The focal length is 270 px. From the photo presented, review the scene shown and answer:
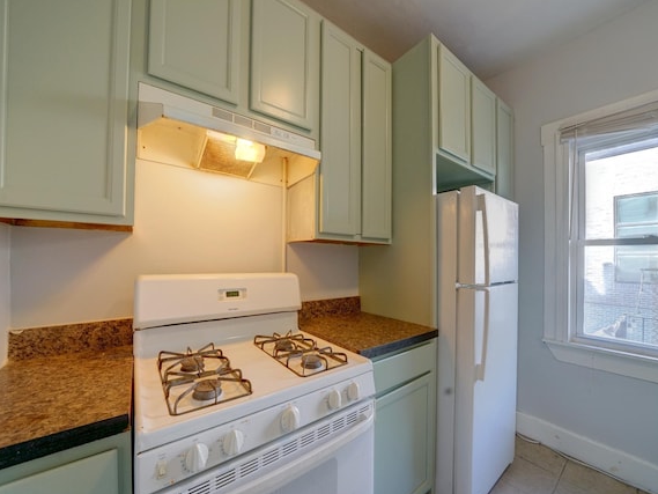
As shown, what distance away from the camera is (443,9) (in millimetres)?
1647

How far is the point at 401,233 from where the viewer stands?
1.64 m

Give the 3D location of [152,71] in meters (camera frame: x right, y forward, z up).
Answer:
(-0.61, 0.97, 0.61)

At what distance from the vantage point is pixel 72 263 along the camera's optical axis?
42.3 inches

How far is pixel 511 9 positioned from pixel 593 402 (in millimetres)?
2456

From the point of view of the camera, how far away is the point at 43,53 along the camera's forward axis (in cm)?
81

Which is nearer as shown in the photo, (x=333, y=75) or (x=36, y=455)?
(x=36, y=455)

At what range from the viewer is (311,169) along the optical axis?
4.61ft

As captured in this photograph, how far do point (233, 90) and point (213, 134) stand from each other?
202mm

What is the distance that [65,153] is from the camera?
0.83 m

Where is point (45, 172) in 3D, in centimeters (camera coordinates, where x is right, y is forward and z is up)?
(-83, 80, 21)

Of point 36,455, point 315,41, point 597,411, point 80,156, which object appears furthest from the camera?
point 597,411

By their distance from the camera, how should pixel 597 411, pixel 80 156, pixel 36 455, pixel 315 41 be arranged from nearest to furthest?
1. pixel 36 455
2. pixel 80 156
3. pixel 315 41
4. pixel 597 411

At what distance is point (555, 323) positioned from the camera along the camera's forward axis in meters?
1.87

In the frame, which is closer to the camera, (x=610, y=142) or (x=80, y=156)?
(x=80, y=156)

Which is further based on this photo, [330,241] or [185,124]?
[330,241]

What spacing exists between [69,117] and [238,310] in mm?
870

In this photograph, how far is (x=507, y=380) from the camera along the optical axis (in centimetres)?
157

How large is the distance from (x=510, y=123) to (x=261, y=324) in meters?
2.34

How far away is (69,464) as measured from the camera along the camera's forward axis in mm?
568

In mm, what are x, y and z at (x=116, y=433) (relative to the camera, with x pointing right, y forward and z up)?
(-497, 615, -436)

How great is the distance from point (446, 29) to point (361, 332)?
196cm

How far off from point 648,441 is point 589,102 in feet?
6.78
